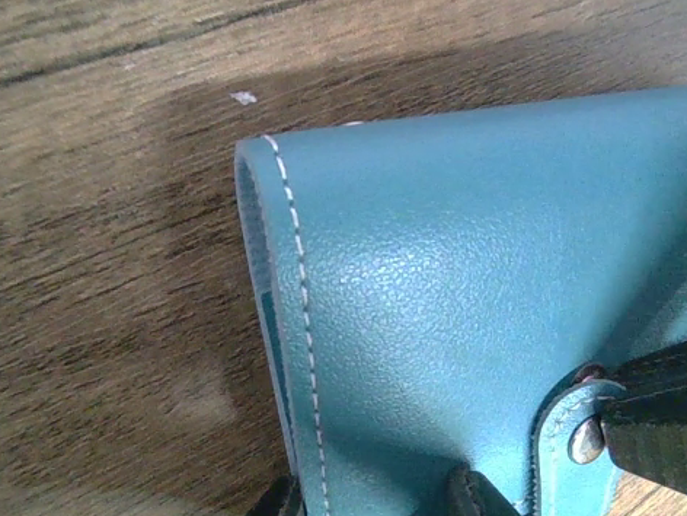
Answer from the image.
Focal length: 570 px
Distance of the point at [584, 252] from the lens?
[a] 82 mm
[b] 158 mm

a

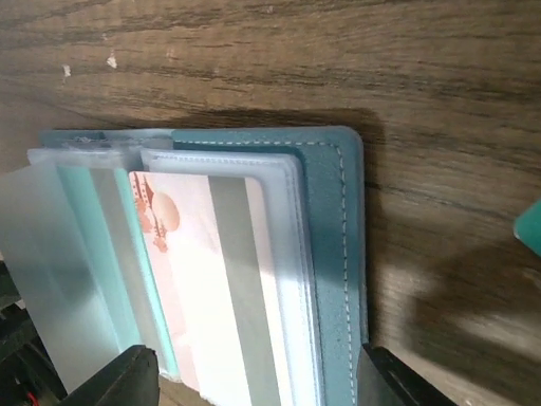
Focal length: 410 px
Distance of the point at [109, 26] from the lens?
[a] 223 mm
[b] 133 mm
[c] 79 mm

b

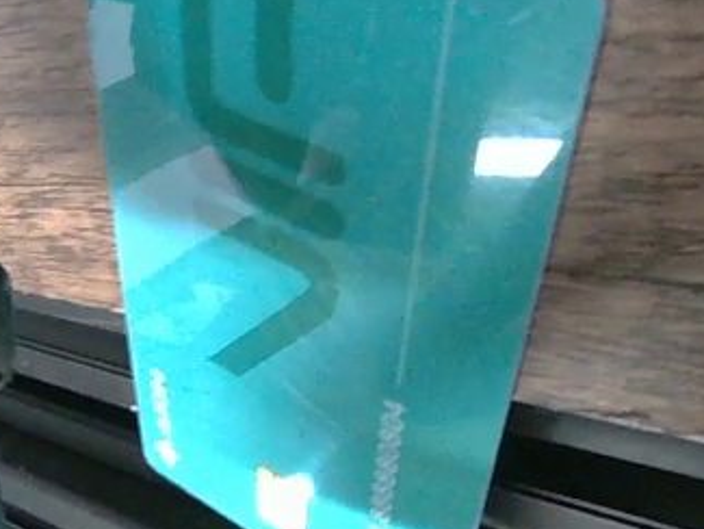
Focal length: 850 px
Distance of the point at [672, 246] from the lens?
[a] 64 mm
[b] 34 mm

a

